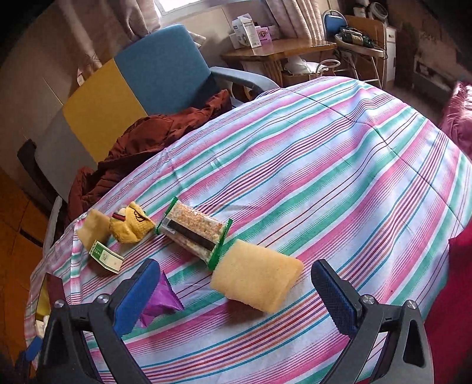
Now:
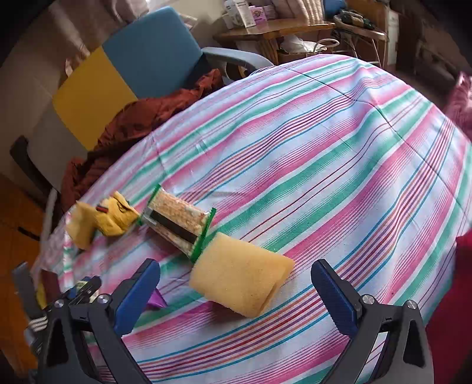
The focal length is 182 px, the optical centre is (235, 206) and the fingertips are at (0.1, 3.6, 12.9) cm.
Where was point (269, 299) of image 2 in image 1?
[282, 297]
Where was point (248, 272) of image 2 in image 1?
[265, 272]
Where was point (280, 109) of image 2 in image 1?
[287, 131]
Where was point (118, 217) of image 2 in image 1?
[134, 226]
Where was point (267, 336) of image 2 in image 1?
[279, 333]
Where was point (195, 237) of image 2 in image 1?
[213, 245]
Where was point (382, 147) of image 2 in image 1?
[379, 163]
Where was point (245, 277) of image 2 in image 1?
[262, 277]
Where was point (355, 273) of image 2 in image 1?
[355, 274]
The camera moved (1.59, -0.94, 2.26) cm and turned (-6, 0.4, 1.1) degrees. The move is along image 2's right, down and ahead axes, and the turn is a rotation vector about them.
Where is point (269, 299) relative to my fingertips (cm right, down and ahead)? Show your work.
In image 1: (282, 297)
Lens distortion: large, but it has little effect on this depth
Corrected for the turn = (282, 297) rotated by (6, -0.4, -1.1) degrees = (280, 273)
Shift in y = 273 - 299 = -26 px
Pixels from centre = 273 - 206 = 67 px
Depth = (focal length * move down - pixels from centre * move ahead) / shift = (182 * (-0.94) - 67 * 2.26) / (-26) = (-171.08 - 151.42) / (-26) = -322.5 / (-26) = 12.4 cm
Right of the camera ~ 2.6 cm
Down from the camera ~ 7.0 cm
From the fingertips = (right, down, depth) - fingertips = (2.6, 7.0, 12.4) - (0.1, 3.6, 12.9) = (2.5, 3.4, -0.5) cm
If I closed now, would that point be between the fingertips? no
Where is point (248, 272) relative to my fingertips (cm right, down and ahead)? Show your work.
In image 1: (265, 272)
Lens distortion: small
Corrected for the turn = (265, 272) rotated by (6, -0.4, -1.1) degrees = (264, 251)
Shift in y = 251 - 272 = -21 px
Pixels from centre = 251 - 206 = 45 px
Depth = (focal length * move down - pixels from centre * move ahead) / shift = (182 * (-0.94) - 45 * 2.26) / (-21) = (-171.08 - 101.7) / (-21) = -272.78 / (-21) = 13.0 cm
Right of the camera ~ 1.0 cm
Down from the camera ~ 4.9 cm
From the fingertips = (right, down, depth) - fingertips = (1.0, 4.9, 13.0) - (0.1, 3.6, 12.9) = (0.9, 1.3, 0.1) cm
If I closed now, would that point be between the fingertips? maybe
